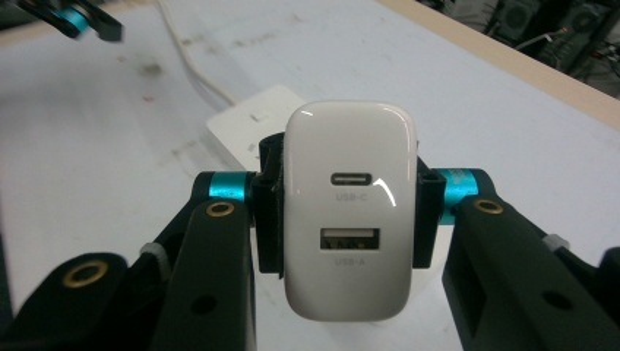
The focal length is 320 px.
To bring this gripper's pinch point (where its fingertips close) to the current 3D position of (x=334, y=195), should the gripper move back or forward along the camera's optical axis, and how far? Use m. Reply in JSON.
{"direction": "back", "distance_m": 0.027}

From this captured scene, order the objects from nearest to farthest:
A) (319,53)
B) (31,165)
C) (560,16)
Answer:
1. (31,165)
2. (319,53)
3. (560,16)

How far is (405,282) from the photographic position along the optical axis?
0.285 feet

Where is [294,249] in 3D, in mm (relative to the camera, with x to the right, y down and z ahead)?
(-4, 20, 87)

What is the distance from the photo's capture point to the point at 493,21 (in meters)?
1.373

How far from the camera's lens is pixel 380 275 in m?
0.086

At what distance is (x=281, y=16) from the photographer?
455 millimetres

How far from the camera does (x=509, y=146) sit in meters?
0.298

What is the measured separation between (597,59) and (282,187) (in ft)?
6.501

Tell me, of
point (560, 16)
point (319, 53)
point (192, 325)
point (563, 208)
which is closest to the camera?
point (192, 325)

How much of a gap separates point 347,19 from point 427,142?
0.814 ft

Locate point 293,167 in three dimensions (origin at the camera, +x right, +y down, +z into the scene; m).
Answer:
(-0.004, -0.002, 0.085)

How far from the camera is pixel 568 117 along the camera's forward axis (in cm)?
32.0

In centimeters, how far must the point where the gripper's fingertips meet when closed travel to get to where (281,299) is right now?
13.2

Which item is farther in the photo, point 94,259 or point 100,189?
point 100,189

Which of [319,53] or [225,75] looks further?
[319,53]

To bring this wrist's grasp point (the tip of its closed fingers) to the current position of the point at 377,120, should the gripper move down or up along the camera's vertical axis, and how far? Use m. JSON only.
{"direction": "up", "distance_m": 0.021}

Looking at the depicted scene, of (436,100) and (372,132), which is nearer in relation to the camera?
(372,132)

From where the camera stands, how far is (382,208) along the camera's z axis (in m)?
0.085

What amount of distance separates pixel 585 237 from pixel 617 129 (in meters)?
0.152

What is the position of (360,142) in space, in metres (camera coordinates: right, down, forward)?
(0.013, -0.009, 0.084)

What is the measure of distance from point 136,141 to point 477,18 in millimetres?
1794

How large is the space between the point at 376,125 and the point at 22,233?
299mm

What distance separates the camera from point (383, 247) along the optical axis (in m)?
0.086

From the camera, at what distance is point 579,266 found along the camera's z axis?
0.218 ft

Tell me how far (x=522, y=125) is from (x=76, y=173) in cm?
42.7

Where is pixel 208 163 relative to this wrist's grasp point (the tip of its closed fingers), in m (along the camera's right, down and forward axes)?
(-0.101, -0.017, 0.177)
